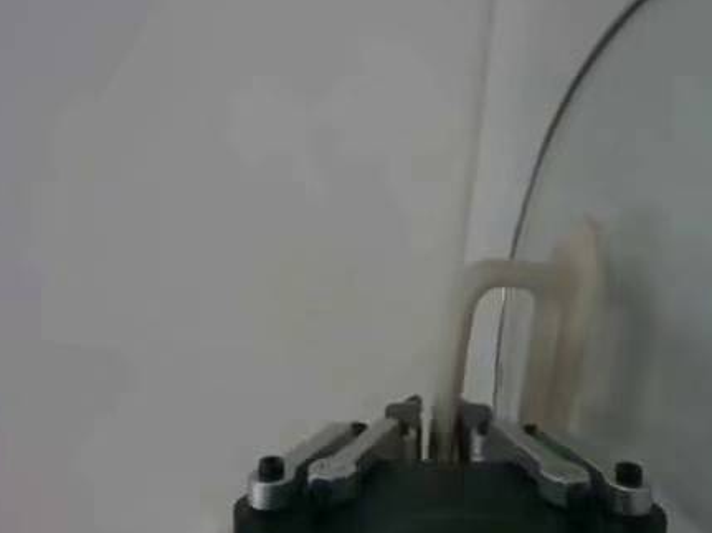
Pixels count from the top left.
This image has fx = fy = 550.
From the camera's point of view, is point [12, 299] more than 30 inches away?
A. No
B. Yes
A
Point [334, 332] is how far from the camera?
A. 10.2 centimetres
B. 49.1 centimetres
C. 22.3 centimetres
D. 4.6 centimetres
B
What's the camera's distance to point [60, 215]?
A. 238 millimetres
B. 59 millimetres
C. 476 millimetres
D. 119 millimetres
C
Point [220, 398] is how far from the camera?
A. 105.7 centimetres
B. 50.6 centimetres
B
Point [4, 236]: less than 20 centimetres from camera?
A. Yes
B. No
B
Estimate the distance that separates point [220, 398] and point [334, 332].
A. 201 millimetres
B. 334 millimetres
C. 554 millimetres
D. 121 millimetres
D
